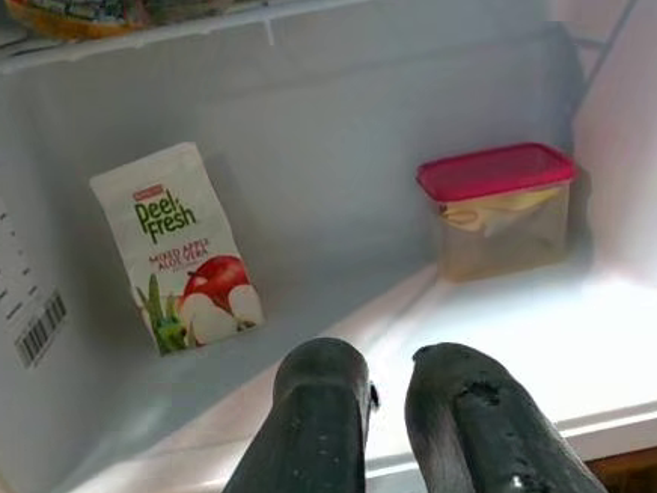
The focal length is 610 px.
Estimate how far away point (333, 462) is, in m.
0.066
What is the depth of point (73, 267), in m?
0.398
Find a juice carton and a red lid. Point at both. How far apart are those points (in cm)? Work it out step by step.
Juice carton: pixel (183, 243), depth ≈ 39.0 cm
Red lid: pixel (496, 172), depth ≈ 41.7 cm
Difference in the image plane ≈ 21.4 cm
Depth difference = 41.7 − 39.0 = 2.7 cm
Total distance = √(difference in the image plane² + depth difference²) = √(21.4² + 2.7²) = 21.6 cm
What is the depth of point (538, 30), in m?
0.398
